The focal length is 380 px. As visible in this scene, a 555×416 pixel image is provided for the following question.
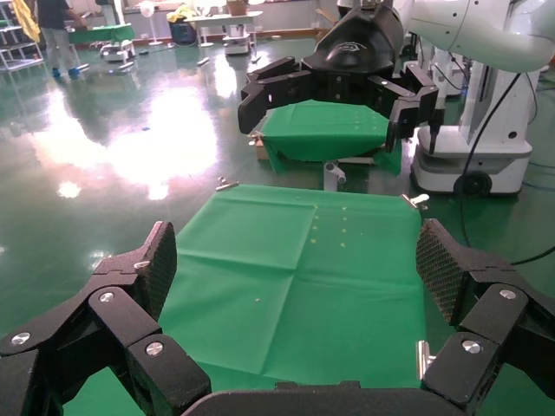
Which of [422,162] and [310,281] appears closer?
[310,281]

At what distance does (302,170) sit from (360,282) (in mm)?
1071

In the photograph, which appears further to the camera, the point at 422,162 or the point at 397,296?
the point at 422,162

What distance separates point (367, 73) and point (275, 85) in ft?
0.268

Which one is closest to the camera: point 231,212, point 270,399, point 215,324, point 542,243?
point 270,399

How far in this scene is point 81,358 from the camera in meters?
0.100

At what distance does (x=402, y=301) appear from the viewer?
73.3 centimetres

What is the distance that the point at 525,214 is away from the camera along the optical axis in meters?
1.812

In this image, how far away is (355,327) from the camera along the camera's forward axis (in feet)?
2.239

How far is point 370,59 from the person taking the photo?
1.055ft

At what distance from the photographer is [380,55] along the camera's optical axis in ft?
1.069

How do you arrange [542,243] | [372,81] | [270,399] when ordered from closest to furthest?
[270,399], [372,81], [542,243]

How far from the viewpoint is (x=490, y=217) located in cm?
178.3

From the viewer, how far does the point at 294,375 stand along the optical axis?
23.63 inches

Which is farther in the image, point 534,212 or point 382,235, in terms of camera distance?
point 534,212

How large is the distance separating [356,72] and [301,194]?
0.764 meters

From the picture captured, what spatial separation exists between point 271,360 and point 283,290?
0.165 meters

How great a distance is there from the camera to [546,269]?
1483 mm

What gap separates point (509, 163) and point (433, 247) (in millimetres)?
2015

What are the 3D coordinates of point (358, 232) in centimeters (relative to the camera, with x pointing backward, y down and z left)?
(-92.6, 6.1, -19.8)

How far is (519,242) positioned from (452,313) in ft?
5.906

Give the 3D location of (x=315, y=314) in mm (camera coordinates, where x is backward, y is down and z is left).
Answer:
(-709, 200, -71)

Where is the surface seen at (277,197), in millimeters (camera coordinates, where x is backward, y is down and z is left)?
(-1059, -30, 0)
